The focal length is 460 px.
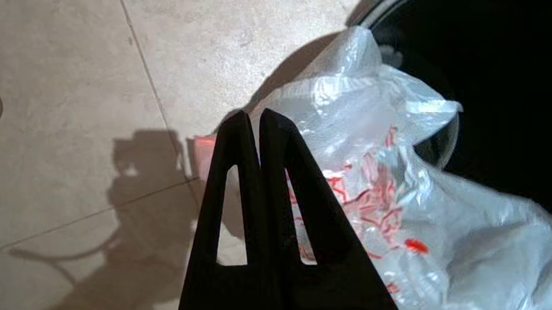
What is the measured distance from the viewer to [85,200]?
1.913 ft

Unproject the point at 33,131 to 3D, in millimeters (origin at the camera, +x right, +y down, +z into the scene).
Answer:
(-311, -30, 559)

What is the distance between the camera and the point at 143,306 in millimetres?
601

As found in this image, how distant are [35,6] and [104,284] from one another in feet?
1.21

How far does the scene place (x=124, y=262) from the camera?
23.42 inches

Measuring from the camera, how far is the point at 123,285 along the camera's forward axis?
0.60 meters

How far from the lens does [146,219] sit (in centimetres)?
59.4

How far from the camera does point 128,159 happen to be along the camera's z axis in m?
0.58

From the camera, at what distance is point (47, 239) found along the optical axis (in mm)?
582

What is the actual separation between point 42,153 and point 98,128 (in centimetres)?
8.0

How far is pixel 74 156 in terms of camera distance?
574 millimetres

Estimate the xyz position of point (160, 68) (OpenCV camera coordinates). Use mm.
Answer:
(-148, -109, 572)

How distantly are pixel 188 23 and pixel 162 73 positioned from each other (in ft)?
0.23

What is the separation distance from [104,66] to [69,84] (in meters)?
0.05
